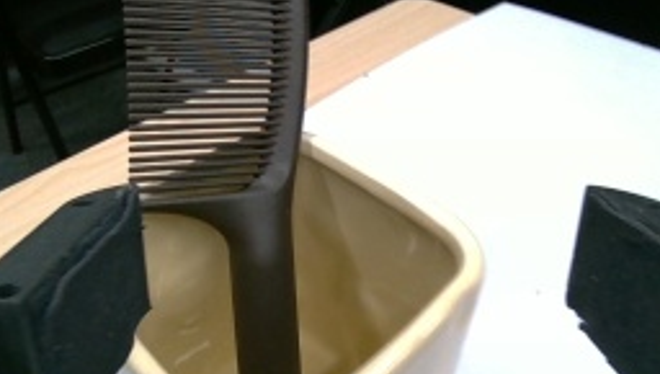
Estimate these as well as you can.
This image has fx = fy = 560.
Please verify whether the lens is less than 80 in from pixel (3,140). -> yes
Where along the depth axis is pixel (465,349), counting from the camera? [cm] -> The distance between the lens and pixel (465,349) is 23.8 cm.
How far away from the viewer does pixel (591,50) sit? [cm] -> In this image, the depth of pixel (591,50) is roughly 44.9 cm.
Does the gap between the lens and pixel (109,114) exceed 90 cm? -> yes
